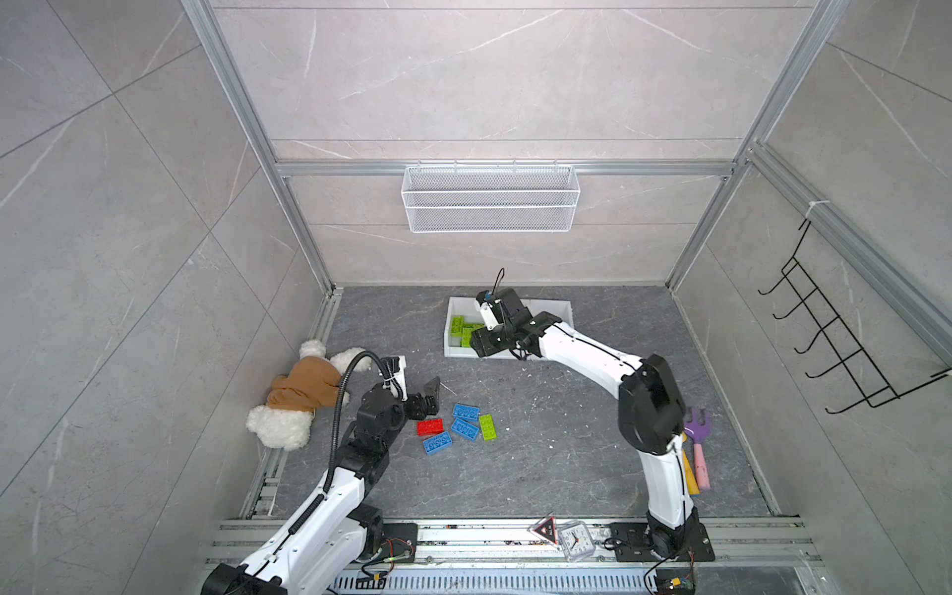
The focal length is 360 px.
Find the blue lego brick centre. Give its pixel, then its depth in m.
(461, 428), 0.892 m
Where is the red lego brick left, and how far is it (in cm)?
(425, 427), 89.3 cm
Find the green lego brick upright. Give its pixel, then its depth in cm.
(488, 428), 90.4 cm
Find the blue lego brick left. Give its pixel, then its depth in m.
(432, 446), 0.872 m
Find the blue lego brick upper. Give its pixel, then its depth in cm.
(472, 413), 91.9 cm
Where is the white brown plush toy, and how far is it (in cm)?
(308, 387), 90.5 cm
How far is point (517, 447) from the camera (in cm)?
88.2
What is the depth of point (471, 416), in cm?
92.0
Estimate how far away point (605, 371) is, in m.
0.572
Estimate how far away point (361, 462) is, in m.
0.599
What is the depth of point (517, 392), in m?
0.980
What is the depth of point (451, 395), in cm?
97.1
